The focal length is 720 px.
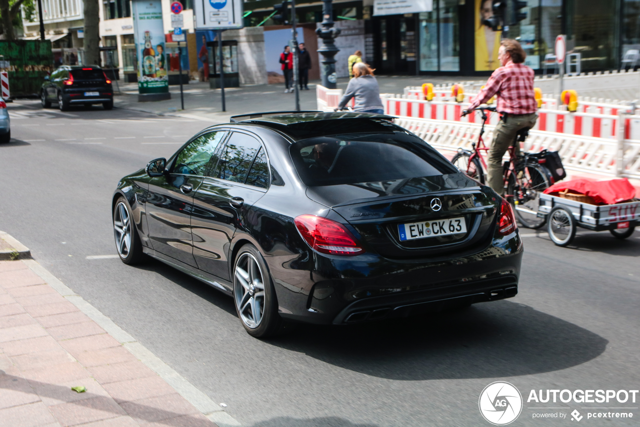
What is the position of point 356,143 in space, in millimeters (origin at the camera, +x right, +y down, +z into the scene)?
(256, -487, 5051)

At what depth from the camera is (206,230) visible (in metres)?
5.44

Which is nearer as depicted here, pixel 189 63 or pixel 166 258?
pixel 166 258

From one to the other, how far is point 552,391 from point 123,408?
2303 millimetres

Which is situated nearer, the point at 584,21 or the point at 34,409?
the point at 34,409

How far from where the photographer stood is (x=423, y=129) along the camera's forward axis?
594 inches

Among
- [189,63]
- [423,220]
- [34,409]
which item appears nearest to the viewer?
[34,409]

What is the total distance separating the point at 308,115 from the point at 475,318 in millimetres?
1991

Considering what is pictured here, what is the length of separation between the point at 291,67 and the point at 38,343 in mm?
28286

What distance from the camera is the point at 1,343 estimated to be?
4.72m

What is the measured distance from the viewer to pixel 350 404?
153 inches

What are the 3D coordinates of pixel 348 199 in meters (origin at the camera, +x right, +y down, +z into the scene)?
(0.17, -0.09, 4.46)

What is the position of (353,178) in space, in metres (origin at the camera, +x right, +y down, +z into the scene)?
(0.22, -0.23, 4.76)

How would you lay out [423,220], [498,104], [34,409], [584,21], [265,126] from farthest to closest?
[584,21], [498,104], [265,126], [423,220], [34,409]

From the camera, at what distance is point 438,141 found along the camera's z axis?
14500 mm

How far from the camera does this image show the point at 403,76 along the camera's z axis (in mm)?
37281

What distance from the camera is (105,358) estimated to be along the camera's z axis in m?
4.46

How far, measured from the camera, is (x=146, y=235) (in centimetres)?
660

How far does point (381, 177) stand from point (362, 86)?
7.23 m

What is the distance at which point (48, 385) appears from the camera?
4.00 meters

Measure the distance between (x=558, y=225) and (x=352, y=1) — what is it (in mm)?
34474

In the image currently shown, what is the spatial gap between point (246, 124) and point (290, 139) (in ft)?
2.18
